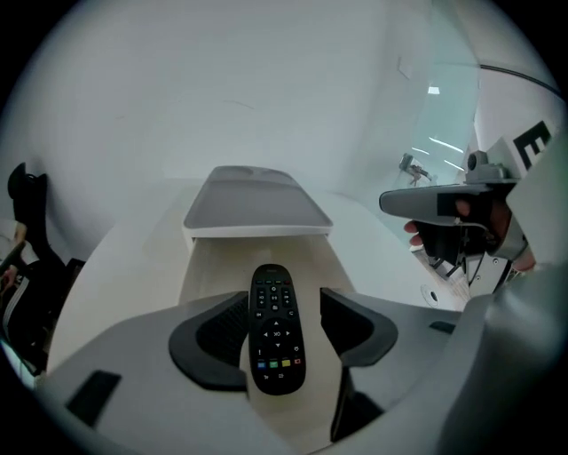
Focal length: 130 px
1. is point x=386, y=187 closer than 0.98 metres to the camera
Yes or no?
yes
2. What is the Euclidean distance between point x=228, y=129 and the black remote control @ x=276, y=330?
approx. 0.489 metres
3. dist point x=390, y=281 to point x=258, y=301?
approx. 0.290 metres
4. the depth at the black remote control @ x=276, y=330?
approx. 0.101 metres
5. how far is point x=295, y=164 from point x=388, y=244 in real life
approx. 0.409 metres
